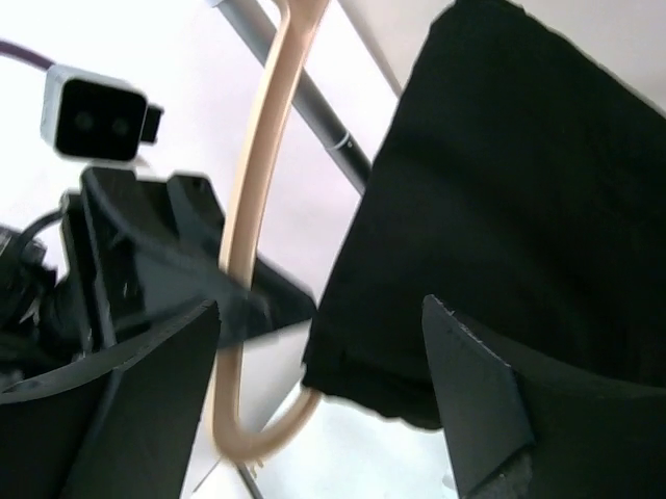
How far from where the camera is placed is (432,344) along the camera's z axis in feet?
0.443

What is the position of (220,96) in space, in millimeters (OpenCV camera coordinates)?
(-167, -228, 595)

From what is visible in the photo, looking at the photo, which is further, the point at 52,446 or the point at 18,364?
the point at 18,364

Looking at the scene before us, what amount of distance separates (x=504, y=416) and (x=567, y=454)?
2.0 cm

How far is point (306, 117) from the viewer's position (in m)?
0.265

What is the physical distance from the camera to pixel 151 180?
21.1 centimetres

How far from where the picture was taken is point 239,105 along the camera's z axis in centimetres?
61.4

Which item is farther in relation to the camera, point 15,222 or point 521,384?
point 15,222

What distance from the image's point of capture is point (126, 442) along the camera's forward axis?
0.084 metres

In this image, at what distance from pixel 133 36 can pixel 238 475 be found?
28.33 inches

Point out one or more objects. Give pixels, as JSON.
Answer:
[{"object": "black trousers", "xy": [520, 208]}]

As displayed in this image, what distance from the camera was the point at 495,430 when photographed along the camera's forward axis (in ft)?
0.268

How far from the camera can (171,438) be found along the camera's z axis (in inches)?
4.17

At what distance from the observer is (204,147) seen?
604 mm

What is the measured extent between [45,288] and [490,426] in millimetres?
256

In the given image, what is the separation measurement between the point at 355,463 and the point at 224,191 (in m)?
0.463

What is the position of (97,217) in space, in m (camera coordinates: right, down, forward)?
(-0.107, -0.016, 0.184)

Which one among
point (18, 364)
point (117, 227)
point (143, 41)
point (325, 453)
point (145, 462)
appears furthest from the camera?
point (325, 453)
